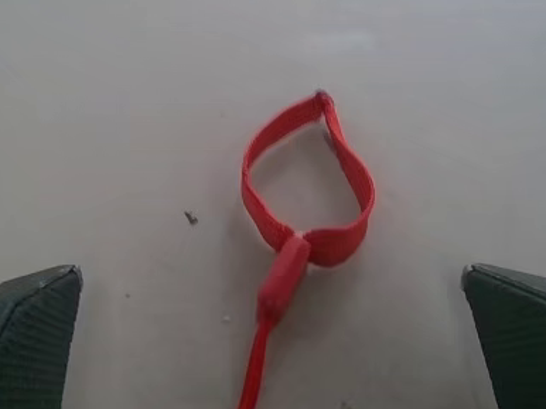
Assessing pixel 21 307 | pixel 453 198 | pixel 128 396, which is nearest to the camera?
pixel 21 307

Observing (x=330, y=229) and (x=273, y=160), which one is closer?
(x=330, y=229)

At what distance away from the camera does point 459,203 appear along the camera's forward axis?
0.128m

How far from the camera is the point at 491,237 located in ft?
0.399

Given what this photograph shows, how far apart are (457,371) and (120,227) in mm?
75

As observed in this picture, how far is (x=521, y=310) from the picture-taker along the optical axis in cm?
8.4

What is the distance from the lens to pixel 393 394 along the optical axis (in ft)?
0.331

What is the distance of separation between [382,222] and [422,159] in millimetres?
22

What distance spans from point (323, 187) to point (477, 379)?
52 millimetres

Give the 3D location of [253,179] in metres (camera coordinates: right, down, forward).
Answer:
(-0.005, -0.006, 0.132)

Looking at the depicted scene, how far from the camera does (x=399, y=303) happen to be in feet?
0.364

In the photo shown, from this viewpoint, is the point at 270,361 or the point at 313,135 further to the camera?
the point at 313,135

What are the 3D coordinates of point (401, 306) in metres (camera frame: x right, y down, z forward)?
(0.025, 0.020, 0.110)

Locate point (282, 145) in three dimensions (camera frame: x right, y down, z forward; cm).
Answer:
(0.2, -1.4, 13.8)

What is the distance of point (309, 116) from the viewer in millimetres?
140

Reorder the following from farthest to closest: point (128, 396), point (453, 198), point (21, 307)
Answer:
point (453, 198), point (128, 396), point (21, 307)

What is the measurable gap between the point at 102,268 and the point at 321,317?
0.047 metres

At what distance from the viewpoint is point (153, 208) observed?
126mm

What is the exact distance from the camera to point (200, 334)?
106 mm

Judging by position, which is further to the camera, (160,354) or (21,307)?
(160,354)

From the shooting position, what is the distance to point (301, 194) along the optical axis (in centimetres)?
12.9
